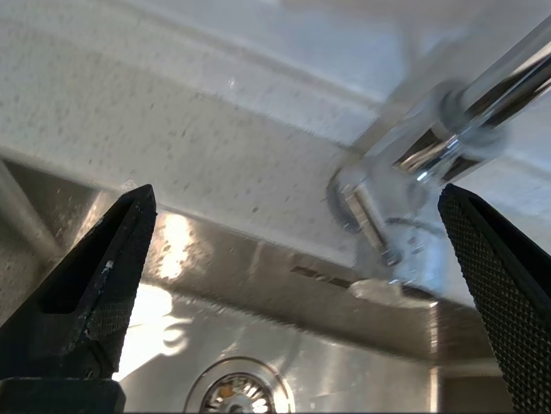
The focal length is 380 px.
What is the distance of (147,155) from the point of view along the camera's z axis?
0.261 meters

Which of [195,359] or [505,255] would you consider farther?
[195,359]

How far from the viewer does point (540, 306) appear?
0.074m

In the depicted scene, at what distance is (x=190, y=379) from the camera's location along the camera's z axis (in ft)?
1.312

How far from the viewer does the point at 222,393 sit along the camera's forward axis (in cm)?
40.5

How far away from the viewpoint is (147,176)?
0.842 feet

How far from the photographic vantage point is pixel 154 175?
0.849 feet

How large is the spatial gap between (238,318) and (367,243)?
20.8cm

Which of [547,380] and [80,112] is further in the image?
[80,112]

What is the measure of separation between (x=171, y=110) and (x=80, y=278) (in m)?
0.217

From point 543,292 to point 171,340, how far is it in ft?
1.295

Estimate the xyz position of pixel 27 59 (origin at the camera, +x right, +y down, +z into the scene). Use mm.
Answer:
(-169, -100, 254)

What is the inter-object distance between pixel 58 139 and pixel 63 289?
0.202m

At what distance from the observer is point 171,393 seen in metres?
0.391

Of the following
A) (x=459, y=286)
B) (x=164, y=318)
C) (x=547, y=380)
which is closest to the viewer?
(x=547, y=380)

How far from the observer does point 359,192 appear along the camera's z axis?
0.989ft

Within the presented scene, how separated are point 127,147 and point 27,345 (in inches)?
8.34

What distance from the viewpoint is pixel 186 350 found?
1.344 ft

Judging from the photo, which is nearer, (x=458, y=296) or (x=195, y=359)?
(x=458, y=296)

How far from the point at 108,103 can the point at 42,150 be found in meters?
0.054

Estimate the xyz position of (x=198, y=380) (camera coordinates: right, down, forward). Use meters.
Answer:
(-0.083, 0.186, 0.402)

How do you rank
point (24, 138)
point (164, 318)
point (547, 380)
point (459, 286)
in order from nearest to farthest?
1. point (547, 380)
2. point (24, 138)
3. point (459, 286)
4. point (164, 318)

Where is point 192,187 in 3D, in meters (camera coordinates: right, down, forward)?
(-0.059, -0.013, 0.265)
